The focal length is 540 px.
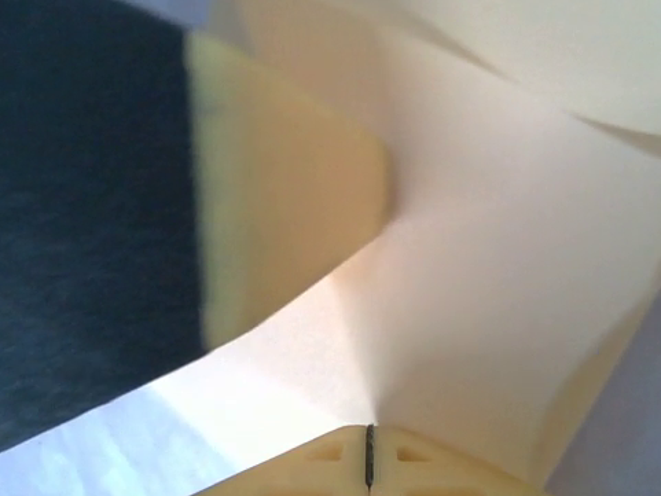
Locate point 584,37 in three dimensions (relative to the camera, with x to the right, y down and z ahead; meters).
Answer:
(0.034, -0.028, 0.069)

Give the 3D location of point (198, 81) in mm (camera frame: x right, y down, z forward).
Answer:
(-14, -17, 57)

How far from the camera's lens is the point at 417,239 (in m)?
0.089

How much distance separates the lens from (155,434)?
0.483 ft

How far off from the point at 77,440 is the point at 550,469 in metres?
0.150

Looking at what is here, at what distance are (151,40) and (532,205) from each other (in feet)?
0.177

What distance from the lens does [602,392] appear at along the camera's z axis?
75 millimetres

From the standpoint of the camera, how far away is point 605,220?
71 millimetres

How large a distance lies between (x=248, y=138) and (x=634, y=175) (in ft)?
0.163

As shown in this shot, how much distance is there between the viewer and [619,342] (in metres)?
0.073

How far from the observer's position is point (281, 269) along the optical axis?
0.066m

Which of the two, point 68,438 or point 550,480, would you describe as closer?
point 550,480

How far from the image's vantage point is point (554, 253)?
0.250ft

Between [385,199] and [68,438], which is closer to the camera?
[385,199]

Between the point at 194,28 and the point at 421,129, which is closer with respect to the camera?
the point at 421,129

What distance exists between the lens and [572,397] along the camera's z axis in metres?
0.078

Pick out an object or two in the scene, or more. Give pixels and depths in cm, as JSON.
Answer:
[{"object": "paper", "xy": [518, 231], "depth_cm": 7.9}]

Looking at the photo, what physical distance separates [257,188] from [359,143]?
0.91 inches
